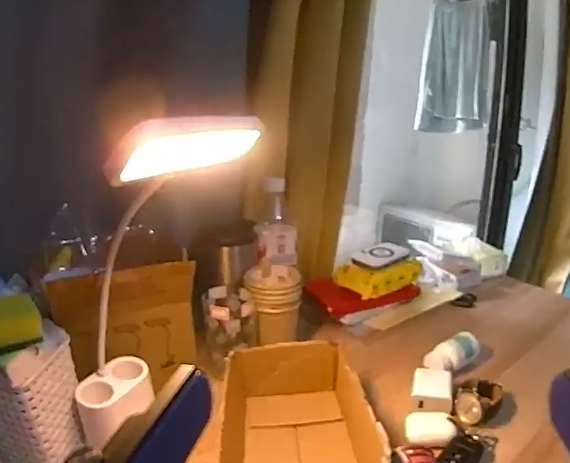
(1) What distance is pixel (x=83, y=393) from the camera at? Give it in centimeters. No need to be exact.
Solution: It's roughly 34 cm from the lens.
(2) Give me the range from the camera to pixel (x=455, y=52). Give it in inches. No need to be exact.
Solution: About 75 in.
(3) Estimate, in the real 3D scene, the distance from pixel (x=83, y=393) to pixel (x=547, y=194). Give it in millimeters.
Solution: The distance is about 1362 mm.
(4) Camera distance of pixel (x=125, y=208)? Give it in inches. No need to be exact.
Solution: 19 in.
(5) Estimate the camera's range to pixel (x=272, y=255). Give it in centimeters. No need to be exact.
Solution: Pixel (x=272, y=255) sits about 58 cm away.
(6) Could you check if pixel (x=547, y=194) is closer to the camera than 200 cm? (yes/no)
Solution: yes
